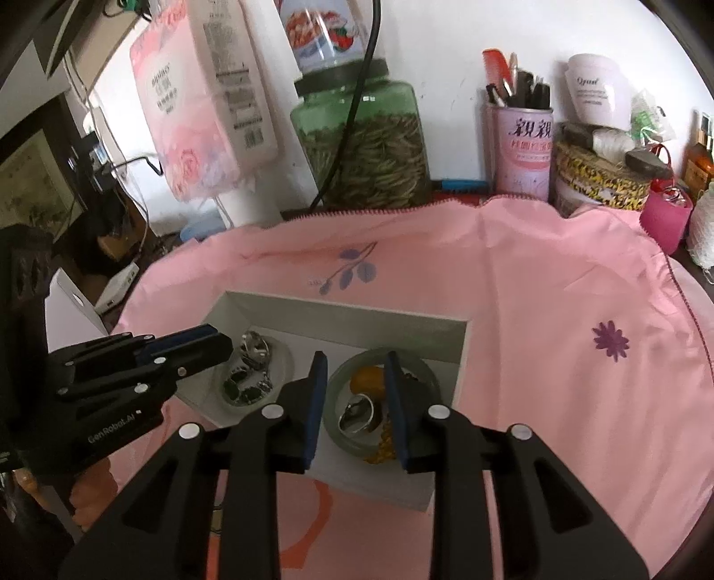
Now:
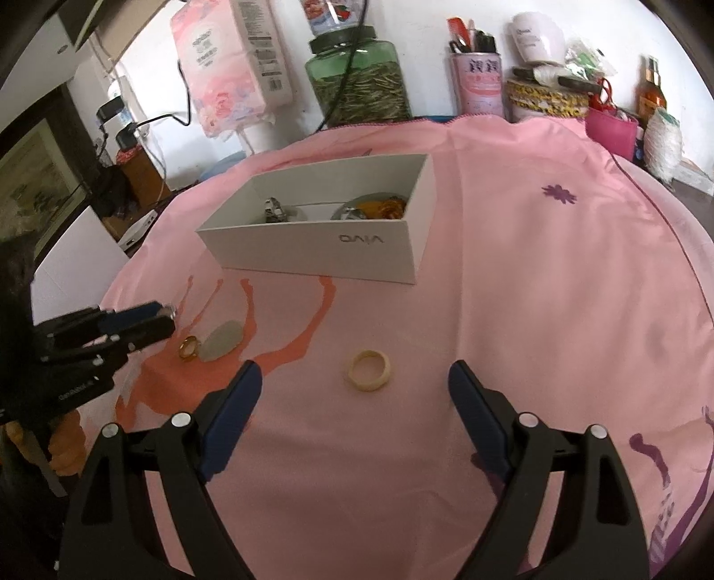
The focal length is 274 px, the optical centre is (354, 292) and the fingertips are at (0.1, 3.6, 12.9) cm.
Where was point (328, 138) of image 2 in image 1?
[324, 228]
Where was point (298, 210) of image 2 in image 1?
[285, 348]
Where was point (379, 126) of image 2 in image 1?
[389, 213]
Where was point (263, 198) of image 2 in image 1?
[241, 318]
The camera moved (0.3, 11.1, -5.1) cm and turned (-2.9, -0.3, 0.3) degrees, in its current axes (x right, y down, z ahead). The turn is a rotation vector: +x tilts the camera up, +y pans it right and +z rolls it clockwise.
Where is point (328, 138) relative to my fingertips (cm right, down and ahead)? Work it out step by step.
Same point in image 1: (324, 228)
Lens distortion: too large to triangulate
Depth ≈ 28.1 cm
Right of the camera ≈ -3.0 cm
Down from the camera ≈ -17.9 cm
From the fingertips = (right, down, depth) - fingertips = (-3.0, -17.9, 28.1) - (0.1, 3.6, 12.9) = (-3.1, -21.5, 15.2) cm
Between the fingers? no
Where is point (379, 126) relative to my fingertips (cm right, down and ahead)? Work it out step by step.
Same point in image 1: (389, 213)
Lens distortion: too large to triangulate
Depth ≈ 26.9 cm
Right of the camera ≈ 2.8 cm
Down from the camera ≈ -18.9 cm
From the fingertips = (right, down, depth) - fingertips = (2.8, -18.9, 26.9) - (0.1, 3.6, 12.9) = (2.7, -22.5, 14.0) cm
Between the fingers? no
